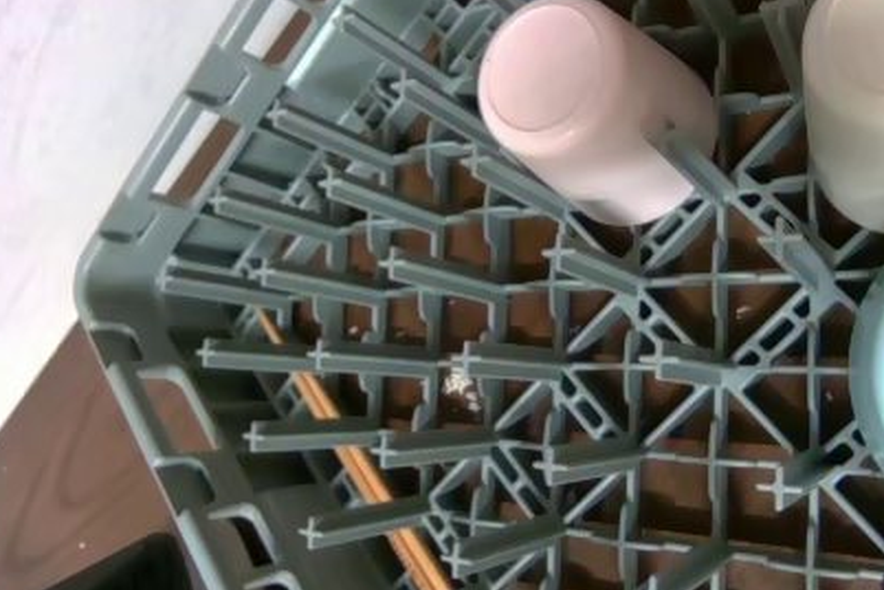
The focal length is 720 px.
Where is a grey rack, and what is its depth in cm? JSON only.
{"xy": [649, 492], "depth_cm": 31.5}
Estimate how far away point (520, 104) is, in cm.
24.7
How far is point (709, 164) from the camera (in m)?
0.267
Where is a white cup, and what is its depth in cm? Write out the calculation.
Pixel: (586, 89)
Opposite edges: (544, 178), (649, 37)
Span in pixels = √((649 - 544)² + (178 - 37)²) = 176 px
Actual span ≈ 6.1 cm
Distance = focal length · actual span / span in pixels = 720 · 6.1 / 176 = 25.0 cm
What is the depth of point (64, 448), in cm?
55.4
